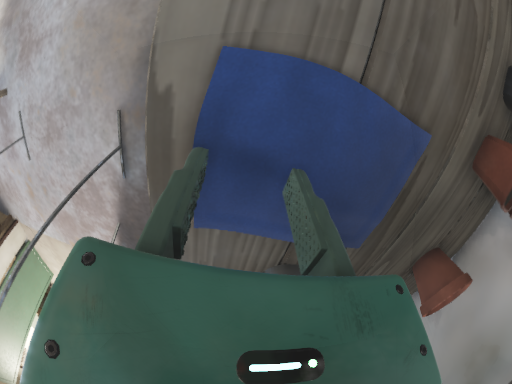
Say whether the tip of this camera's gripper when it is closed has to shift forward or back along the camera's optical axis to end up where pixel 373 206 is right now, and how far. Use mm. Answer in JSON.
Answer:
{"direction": "forward", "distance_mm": 43}

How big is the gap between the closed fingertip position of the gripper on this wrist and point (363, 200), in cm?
12.1

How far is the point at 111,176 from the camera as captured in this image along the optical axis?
111.4 centimetres

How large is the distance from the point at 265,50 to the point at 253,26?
19 mm

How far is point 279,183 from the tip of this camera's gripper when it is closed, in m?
0.04

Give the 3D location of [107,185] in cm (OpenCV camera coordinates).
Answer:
(-102.9, -4.5, 115.2)

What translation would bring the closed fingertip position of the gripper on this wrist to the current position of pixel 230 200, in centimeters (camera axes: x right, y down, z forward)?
(-1.6, 2.6, 3.0)

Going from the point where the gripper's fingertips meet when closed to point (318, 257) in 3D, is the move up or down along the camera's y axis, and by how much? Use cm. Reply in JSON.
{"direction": "down", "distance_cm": 4.8}

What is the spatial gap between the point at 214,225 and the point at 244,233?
33 mm

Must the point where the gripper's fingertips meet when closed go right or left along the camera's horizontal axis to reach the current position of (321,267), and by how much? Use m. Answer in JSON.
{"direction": "right", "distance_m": 0.035}

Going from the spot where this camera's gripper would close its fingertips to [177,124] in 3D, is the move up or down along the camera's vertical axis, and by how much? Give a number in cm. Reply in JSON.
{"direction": "up", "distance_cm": 3.1}

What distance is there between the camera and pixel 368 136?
0.14 meters

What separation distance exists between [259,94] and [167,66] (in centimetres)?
6.7

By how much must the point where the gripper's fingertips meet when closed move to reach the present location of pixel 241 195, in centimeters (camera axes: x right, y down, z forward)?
(-0.6, 2.2, 2.8)

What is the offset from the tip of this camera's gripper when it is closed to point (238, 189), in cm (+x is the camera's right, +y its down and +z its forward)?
(-0.9, 1.6, 2.4)

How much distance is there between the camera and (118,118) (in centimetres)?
88.5

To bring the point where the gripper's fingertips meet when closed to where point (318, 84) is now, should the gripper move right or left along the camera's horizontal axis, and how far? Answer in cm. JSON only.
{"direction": "right", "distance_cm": 4.8}

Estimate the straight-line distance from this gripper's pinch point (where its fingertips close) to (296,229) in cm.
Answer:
5.9

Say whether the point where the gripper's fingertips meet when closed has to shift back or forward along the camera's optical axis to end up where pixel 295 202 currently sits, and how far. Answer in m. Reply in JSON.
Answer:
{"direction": "back", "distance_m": 0.027}

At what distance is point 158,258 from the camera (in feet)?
0.15
